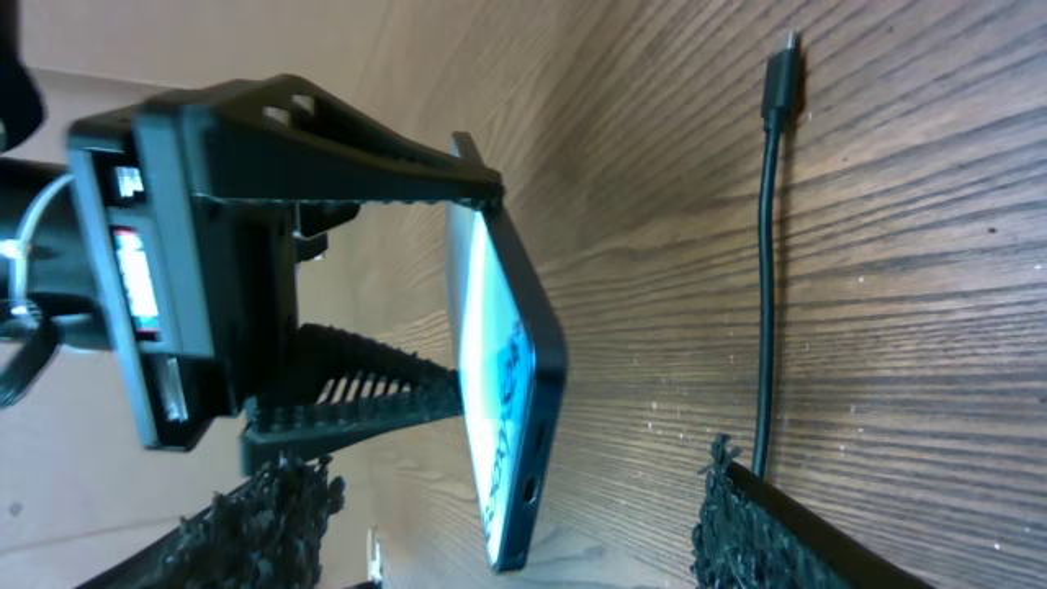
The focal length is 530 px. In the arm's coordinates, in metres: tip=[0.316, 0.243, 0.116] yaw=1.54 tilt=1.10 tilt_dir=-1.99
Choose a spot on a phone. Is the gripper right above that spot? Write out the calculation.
Phone: at (511, 350)
Spot straight below the gripper: (898, 394)
Offset right in the image ≈ -0.020 m
Offset up in the image ≈ 0.020 m
Image right, in the arm's axes = (cos(yaw), sin(yaw)) = (cos(1.54), sin(1.54)) = (0.031, 1.000)
Image up, in the arm's axes = (-sin(yaw), cos(yaw)) = (-1.000, 0.031)
Move = offset right * image right + offset up * image up = -0.020 * (0.031, 1.000) + 0.020 * (-1.000, 0.031) = (-0.021, -0.019) m
Target = tip + move = (0.316, 0.243) + (-0.021, -0.019) = (0.295, 0.224) m
Distance to move = sqrt((-0.021)^2 + (-0.019)^2) = 0.028 m
Lined up (within 0.02 m)? 0.028 >= 0.02, so no
